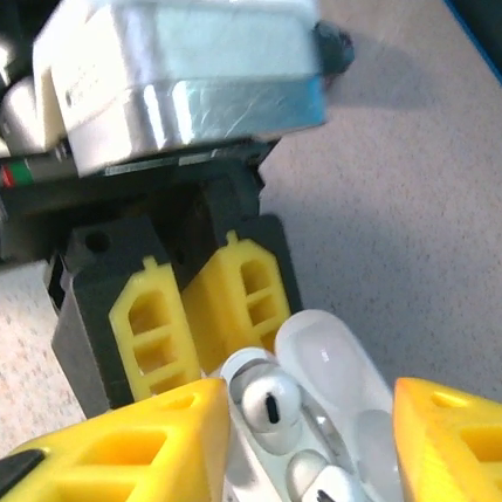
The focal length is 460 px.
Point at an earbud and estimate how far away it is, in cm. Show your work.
Pixel: (270, 401)
Opposite edges: (258, 378), (294, 444)
Span in pixels = √((294 - 258)² + (444 - 378)²) = 75 px
True span ≈ 1.9 cm
Distance from the camera = focal length × true span / span in pixels = 460 × 1.9 / 75 = 11.7 cm
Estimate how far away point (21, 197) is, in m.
0.108
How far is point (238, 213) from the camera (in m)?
0.141
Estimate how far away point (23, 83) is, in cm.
14.1
